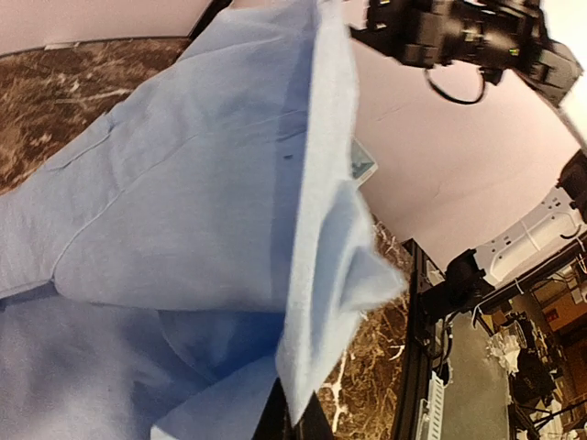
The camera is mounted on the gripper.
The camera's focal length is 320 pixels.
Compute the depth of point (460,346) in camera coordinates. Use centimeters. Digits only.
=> 58.1
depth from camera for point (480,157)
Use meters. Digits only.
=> 0.587
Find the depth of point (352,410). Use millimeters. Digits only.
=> 315
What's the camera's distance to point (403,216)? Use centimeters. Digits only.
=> 71.8
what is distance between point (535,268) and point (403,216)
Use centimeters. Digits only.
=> 39.2
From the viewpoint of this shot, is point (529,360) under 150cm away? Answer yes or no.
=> No
